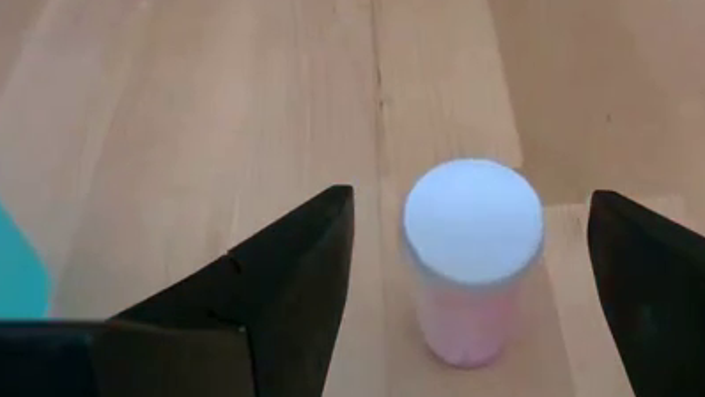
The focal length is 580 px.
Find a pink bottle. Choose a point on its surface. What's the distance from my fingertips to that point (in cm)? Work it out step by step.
Where the fingertips would meet: pixel (475, 218), depth ≈ 11.0 cm
Pink bottle: pixel (473, 208), depth ≈ 11.3 cm
Forward = object depth - fingertip depth = 11.3 - 11.0 = 0.3 cm
Right of the fingertips ≈ 0.0 cm
Down from the fingertips ≈ -0.1 cm
Straight-line distance = √(forward² + right² + down²) = √(0.3² + 0.0² + (-0.1)²) = 0.3 cm
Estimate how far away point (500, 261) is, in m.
0.107
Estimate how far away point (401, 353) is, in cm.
15.2
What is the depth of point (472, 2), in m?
0.239
